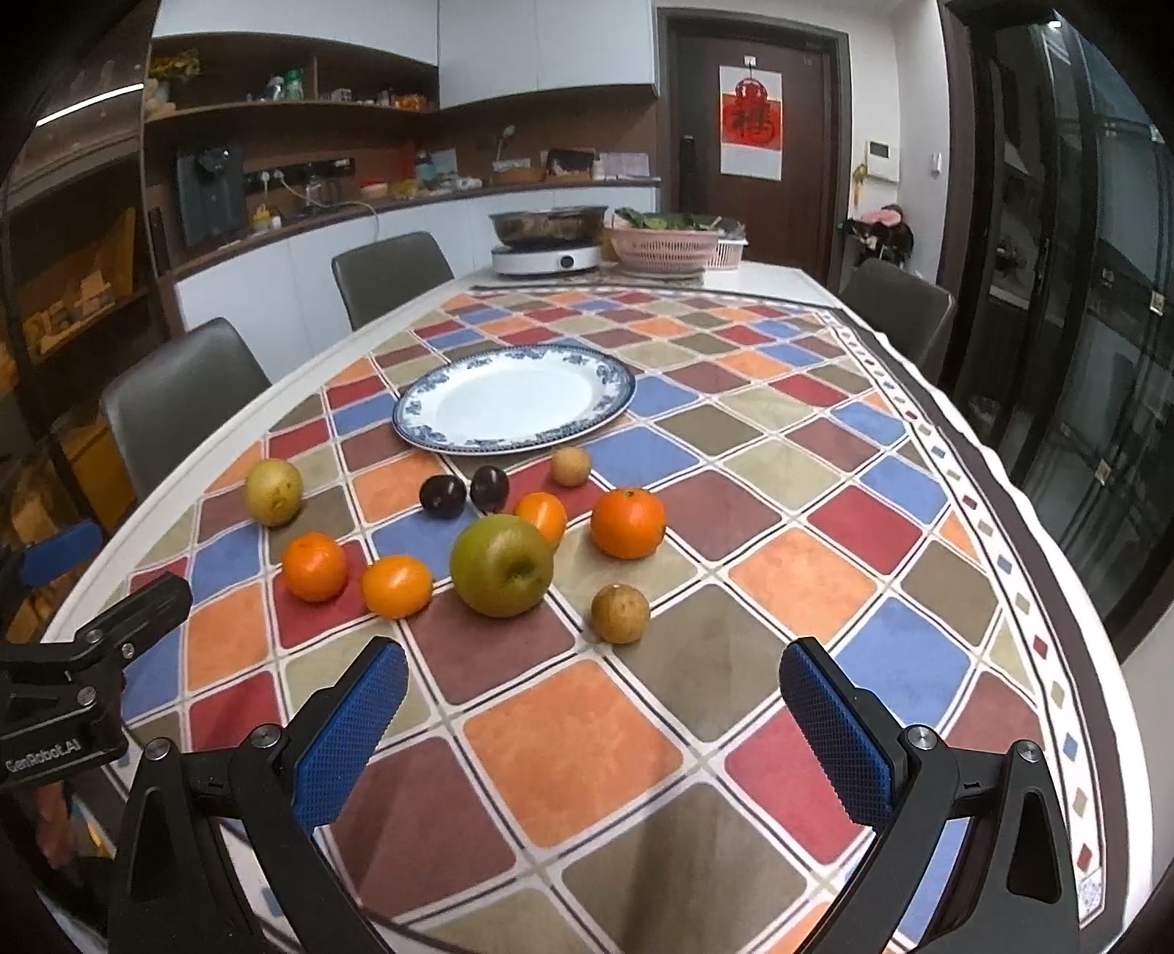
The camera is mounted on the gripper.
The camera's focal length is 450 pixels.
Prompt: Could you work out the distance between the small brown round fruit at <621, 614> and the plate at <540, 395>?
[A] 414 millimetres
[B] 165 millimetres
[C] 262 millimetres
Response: C

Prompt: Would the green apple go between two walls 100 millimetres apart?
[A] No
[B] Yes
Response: B

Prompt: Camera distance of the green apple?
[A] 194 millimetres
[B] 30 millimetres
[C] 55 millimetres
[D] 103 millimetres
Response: A

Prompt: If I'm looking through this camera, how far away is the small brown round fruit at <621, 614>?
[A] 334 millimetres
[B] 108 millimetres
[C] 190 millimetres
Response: C

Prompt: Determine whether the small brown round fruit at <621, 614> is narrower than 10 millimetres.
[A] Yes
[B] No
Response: B

